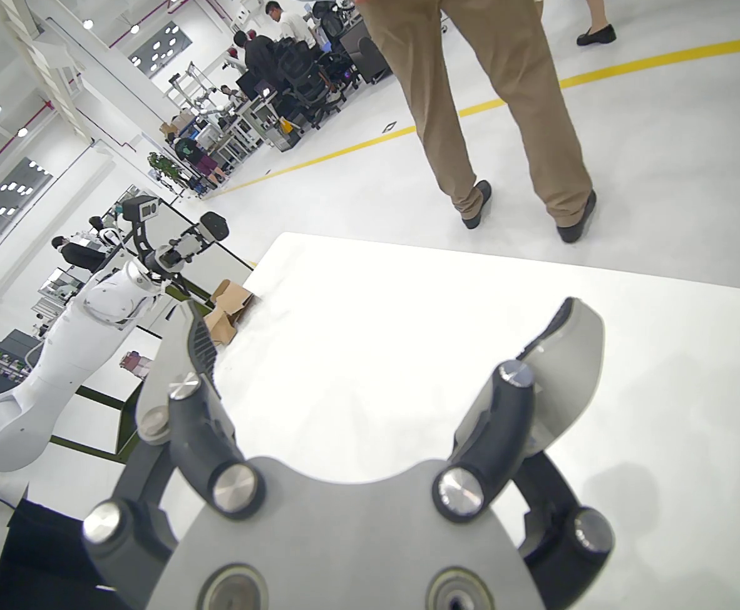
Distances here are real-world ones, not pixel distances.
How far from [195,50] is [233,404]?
7639 millimetres

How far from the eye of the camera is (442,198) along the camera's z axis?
1.52 meters

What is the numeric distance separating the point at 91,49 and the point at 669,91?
638.5 cm

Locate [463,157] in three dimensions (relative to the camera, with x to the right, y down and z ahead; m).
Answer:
(0.344, -0.547, 1.052)

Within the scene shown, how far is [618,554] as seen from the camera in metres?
0.18

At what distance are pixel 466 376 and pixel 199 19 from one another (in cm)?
815.9

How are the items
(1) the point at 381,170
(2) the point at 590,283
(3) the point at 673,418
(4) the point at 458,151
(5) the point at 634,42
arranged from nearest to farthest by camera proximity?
(3) the point at 673,418 < (2) the point at 590,283 < (4) the point at 458,151 < (5) the point at 634,42 < (1) the point at 381,170

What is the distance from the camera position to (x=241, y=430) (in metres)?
0.49

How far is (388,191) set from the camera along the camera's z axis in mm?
1888

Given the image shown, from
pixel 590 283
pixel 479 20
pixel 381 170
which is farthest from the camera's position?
pixel 381 170

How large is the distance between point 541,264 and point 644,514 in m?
0.23

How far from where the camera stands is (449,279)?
1.284 feet

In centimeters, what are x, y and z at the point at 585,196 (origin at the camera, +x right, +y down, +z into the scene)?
(68.0, -34.1, 89.3)

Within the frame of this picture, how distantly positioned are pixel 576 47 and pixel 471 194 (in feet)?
4.66

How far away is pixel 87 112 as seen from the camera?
426.8 cm

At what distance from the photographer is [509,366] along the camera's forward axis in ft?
0.26

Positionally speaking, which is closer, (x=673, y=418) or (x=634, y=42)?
(x=673, y=418)

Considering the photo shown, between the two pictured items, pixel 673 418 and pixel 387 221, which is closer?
pixel 673 418

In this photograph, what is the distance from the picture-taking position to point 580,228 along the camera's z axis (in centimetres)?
95.6

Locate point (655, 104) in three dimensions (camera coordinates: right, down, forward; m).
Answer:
(1.150, -0.795, 1.034)

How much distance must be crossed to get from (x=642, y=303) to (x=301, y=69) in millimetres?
4155

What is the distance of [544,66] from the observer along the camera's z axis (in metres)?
0.72

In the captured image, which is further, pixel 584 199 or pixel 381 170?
pixel 381 170
